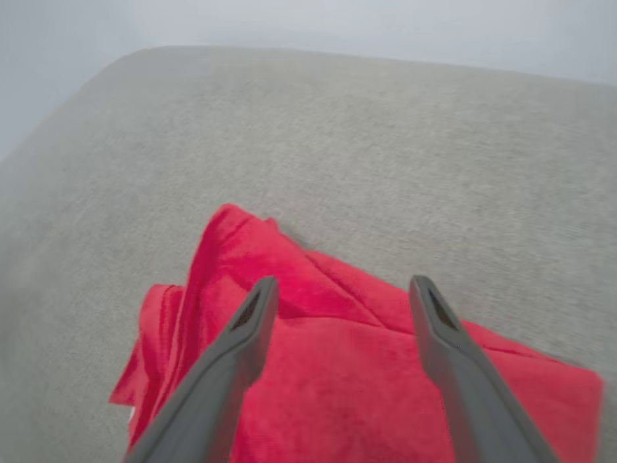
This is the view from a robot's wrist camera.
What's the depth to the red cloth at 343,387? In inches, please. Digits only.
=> 6.7
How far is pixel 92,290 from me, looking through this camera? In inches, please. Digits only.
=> 10.9
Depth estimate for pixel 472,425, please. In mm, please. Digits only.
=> 60
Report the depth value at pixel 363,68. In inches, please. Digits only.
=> 13.1
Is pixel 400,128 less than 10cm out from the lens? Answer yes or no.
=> No.
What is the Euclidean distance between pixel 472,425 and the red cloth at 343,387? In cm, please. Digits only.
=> 11.9
